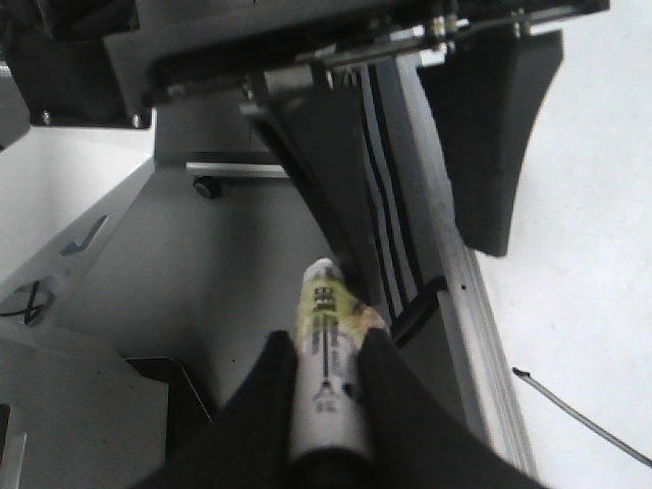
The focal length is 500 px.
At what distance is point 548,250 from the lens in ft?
0.885

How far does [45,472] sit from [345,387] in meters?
0.586

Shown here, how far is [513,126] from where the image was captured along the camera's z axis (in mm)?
174

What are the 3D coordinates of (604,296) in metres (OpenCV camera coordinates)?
(0.134, 0.031, 0.246)

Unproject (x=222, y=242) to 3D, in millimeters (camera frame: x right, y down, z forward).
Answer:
(-278, 23, 1286)

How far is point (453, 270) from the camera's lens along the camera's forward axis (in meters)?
0.294

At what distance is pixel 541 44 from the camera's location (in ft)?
0.518

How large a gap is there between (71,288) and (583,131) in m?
0.463

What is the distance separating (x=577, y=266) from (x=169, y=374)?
893 mm

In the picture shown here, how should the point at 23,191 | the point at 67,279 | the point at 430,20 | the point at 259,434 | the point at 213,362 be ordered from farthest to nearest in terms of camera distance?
1. the point at 213,362
2. the point at 67,279
3. the point at 23,191
4. the point at 430,20
5. the point at 259,434

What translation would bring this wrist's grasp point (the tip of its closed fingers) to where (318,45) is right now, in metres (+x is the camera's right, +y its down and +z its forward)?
(-0.004, -0.082, 0.016)

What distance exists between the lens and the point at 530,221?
0.923ft

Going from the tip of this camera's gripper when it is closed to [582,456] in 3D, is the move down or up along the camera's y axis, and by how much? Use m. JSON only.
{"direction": "down", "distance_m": 0.070}

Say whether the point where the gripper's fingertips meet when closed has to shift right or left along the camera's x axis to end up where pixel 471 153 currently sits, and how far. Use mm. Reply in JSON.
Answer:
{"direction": "right", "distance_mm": 55}

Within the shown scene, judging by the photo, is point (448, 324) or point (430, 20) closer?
point (430, 20)

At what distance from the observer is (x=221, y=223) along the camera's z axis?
131.2 centimetres

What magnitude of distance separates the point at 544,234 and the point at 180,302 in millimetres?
1058

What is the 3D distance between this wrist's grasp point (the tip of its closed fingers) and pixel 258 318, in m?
1.098

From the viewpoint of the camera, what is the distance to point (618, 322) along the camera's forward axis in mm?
239

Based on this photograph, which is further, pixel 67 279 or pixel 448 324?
pixel 67 279

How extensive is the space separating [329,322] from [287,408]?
0.027 m

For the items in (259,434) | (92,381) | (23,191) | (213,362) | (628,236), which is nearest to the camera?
(259,434)

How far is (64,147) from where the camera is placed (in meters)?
0.417

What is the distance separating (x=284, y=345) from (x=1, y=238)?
39.8 cm

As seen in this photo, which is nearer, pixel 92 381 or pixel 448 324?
pixel 448 324

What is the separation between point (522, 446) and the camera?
0.241 meters

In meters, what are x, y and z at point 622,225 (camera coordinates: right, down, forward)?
(0.147, -0.004, 0.253)
